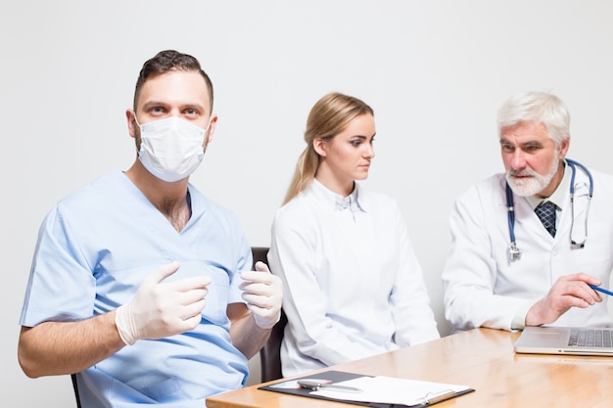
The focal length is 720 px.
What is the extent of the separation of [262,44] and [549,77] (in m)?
1.46

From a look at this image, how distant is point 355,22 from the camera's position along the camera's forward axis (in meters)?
2.99

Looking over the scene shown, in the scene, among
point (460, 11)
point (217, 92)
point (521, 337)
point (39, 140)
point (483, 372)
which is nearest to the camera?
point (483, 372)

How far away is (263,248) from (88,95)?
2.43 feet

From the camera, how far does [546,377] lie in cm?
140

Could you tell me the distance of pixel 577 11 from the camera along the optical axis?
11.1 ft

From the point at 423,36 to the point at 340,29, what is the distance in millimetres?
452

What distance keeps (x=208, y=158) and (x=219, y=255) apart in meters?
0.85

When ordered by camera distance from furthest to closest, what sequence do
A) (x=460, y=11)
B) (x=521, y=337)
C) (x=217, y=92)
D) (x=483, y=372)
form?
1. (x=460, y=11)
2. (x=217, y=92)
3. (x=521, y=337)
4. (x=483, y=372)

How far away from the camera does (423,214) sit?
320cm

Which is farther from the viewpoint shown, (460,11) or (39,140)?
(460,11)

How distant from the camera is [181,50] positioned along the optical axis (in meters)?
2.47

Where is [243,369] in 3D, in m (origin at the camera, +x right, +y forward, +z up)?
(-0.16, 1.78, -0.41)

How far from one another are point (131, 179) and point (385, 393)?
839 millimetres

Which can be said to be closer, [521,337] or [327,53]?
[521,337]

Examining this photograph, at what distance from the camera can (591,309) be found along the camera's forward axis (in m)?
2.39

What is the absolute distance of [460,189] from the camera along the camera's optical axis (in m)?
3.28

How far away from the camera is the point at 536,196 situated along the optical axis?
246 cm

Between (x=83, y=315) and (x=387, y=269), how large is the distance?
122 centimetres

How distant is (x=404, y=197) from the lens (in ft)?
10.3

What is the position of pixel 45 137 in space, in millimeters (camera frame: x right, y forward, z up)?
(-801, 2213, 204)

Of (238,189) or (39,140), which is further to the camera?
(238,189)

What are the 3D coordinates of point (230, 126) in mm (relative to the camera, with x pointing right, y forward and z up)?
(-276, 2627, 282)
